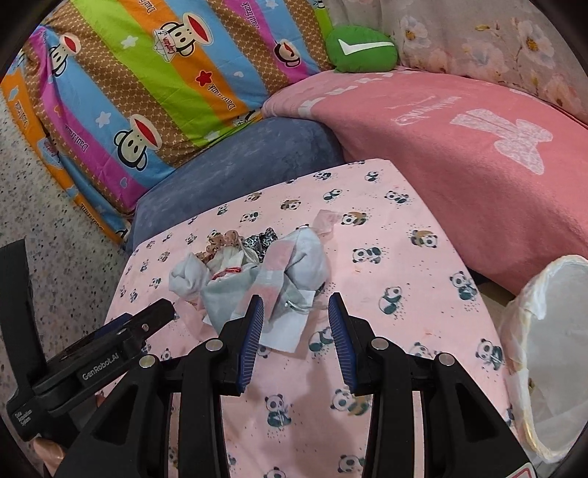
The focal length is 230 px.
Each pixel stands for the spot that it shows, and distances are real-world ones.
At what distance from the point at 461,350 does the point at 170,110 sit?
100.1cm

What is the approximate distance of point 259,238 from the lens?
12.31 inches

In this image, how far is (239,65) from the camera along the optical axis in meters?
0.672

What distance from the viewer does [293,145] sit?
2.056 ft

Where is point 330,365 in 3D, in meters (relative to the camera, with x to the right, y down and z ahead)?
(0.033, 0.111, 0.194)

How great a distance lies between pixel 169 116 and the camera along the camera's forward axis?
662 mm

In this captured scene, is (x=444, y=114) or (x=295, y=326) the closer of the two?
(x=295, y=326)

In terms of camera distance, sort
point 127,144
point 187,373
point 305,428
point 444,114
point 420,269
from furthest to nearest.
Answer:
point 127,144 > point 444,114 > point 420,269 > point 305,428 > point 187,373

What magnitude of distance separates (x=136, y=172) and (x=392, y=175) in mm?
880

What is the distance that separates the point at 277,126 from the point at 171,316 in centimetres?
74.5

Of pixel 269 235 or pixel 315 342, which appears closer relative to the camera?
pixel 315 342

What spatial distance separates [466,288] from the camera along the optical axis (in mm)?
187

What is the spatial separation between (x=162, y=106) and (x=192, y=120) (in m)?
0.138

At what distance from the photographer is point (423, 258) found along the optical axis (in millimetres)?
230

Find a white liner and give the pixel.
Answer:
(551,353)

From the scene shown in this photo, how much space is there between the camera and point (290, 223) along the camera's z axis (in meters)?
0.342

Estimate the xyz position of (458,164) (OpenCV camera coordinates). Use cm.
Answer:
(27.1, -13.8, 29.1)

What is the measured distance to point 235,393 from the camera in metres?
0.067
